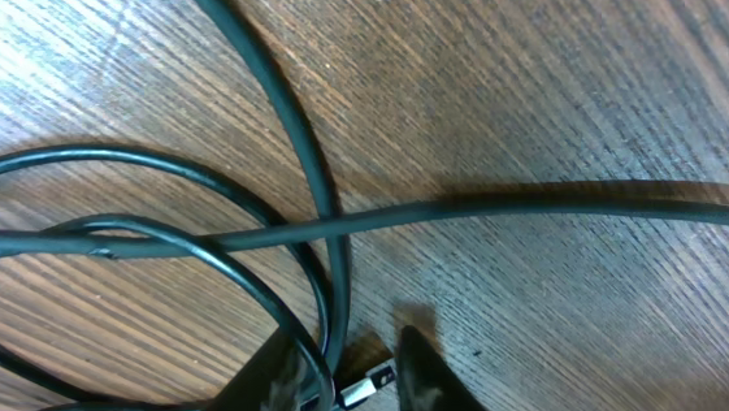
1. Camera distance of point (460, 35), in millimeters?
73 millimeters.
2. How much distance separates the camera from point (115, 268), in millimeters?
108 millimeters.
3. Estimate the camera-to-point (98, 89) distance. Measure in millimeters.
80 millimeters.
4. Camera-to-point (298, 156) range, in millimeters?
86 millimeters.
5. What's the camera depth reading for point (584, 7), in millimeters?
70 millimeters.
